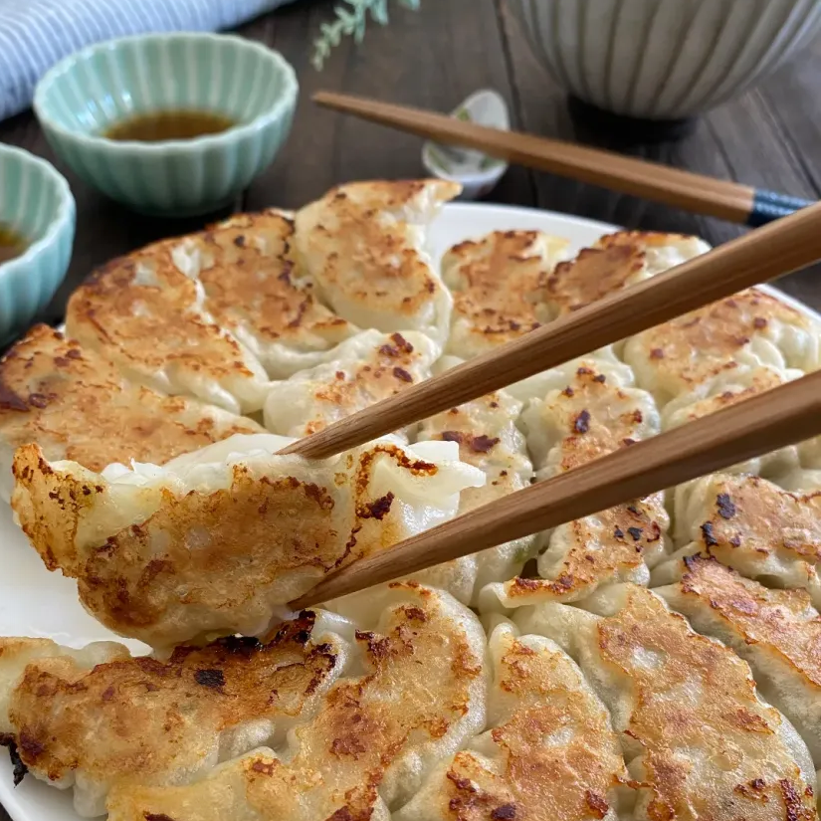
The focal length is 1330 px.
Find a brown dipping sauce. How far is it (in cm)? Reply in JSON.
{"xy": [169, 125], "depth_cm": 43.8}
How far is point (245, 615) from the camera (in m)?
0.26
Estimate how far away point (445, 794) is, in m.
0.24
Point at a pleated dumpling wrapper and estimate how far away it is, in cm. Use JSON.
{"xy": [226, 527], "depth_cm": 25.6}
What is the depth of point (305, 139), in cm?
46.7
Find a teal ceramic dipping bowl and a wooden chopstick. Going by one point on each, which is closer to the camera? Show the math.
Teal ceramic dipping bowl: at (169, 89), depth ≈ 44.4 cm
Wooden chopstick: at (580, 161), depth ≈ 39.8 cm
Comparison: 39.8 < 44.4
Answer: wooden chopstick
